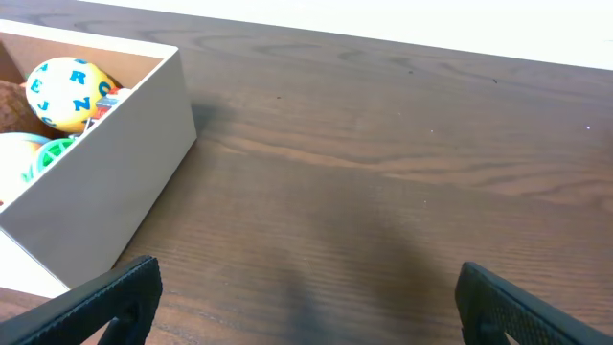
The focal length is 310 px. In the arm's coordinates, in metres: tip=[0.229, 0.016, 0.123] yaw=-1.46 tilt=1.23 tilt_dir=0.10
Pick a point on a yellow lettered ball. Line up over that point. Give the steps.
Yellow lettered ball: at (69, 84)
Where the gripper would land: below the picture
Gap right in the picture ≈ -0.193 m
Gap up in the picture ≈ 0.186 m
Picture right, in the arm's axes = (cos(yaw), sin(yaw)) = (cos(-1.46), sin(-1.46)) = (0.111, -0.994)
Picture up, in the arm's axes = (-sin(yaw), cos(yaw)) = (0.994, 0.111)
Move = gap right × picture right + gap up × picture up = -0.193 × (0.111, -0.994) + 0.186 × (0.994, 0.111) = (0.163, 0.212) m
Target = tip + move = (0.229, 0.016) + (0.163, 0.212) = (0.392, 0.228) m
Distance to move = √(0.163² + 0.212²) = 0.267 m
Lined up already (within 0.02 m)? 0.267 ≥ 0.02, so no
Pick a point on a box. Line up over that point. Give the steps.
Box: at (71, 220)
Where the gripper would land: below the picture
Gap right in the picture ≈ -0.137 m
Gap up in the picture ≈ 0.068 m
Picture right, in the arm's axes = (cos(yaw), sin(yaw)) = (cos(-1.46), sin(-1.46)) = (0.111, -0.994)
Picture up, in the arm's axes = (-sin(yaw), cos(yaw)) = (0.994, 0.111)
Move = gap right × picture right + gap up × picture up = -0.137 × (0.111, -0.994) + 0.068 × (0.994, 0.111) = (0.052, 0.144) m
Target = tip + move = (0.229, 0.016) + (0.052, 0.144) = (0.281, 0.160) m
Distance to move = √(0.052² + 0.144²) = 0.153 m
Lined up already (within 0.02 m)? 0.153 ≥ 0.02, so no
